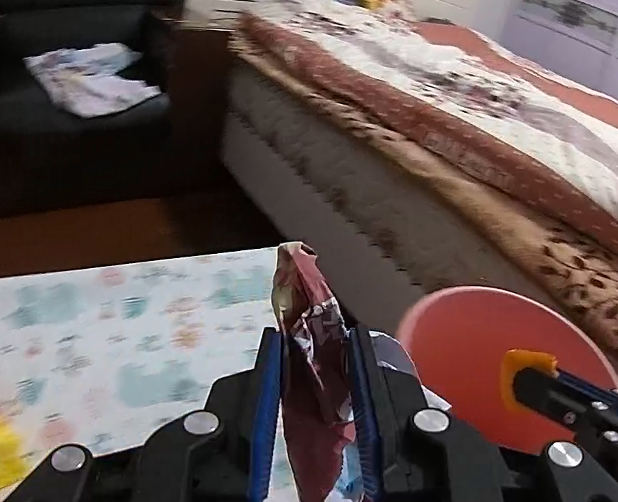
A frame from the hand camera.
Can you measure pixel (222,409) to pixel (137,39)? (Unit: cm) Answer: Around 160 cm
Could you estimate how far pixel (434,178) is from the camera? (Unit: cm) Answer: Around 69 cm
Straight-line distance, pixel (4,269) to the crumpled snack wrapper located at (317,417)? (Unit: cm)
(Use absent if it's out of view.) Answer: Around 114 cm
